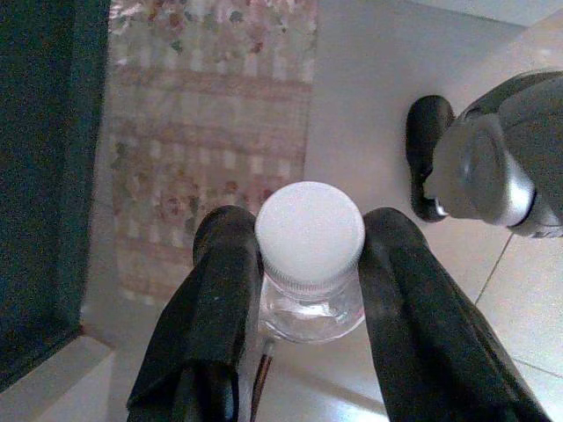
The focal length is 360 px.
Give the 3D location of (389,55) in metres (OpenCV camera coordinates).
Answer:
(0.162, -0.244, 0.551)

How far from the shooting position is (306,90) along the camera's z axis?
1.953 feet

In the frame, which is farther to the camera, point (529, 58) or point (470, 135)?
point (529, 58)

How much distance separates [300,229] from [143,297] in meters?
0.79

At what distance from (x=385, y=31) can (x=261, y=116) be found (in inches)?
9.42

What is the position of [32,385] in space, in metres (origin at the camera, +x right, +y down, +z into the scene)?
(-0.514, 0.353, 0.719)

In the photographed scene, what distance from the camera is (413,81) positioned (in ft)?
1.81

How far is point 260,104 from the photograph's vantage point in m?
0.62

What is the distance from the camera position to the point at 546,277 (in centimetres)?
57.5

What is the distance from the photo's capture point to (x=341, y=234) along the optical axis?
0.09 m

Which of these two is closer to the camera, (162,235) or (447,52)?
(447,52)

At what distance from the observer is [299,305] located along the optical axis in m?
0.11

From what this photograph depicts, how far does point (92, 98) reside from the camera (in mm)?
661

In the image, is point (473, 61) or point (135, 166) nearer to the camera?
point (473, 61)

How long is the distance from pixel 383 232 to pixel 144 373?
0.06 meters

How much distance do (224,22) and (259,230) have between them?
610 mm

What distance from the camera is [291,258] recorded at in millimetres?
87

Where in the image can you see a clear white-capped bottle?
[310,255]
